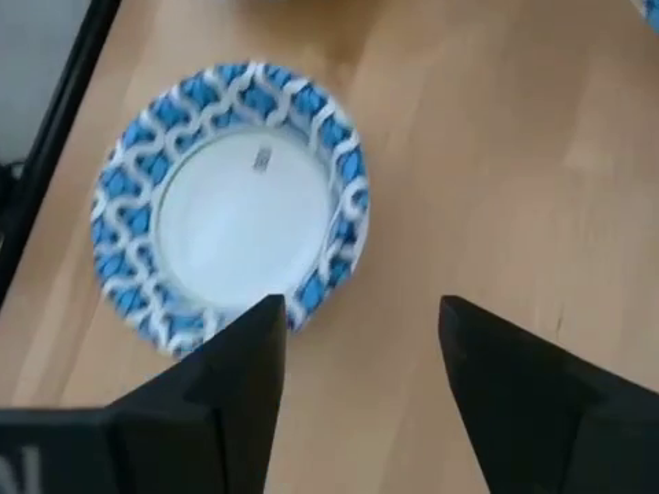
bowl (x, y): 229,192
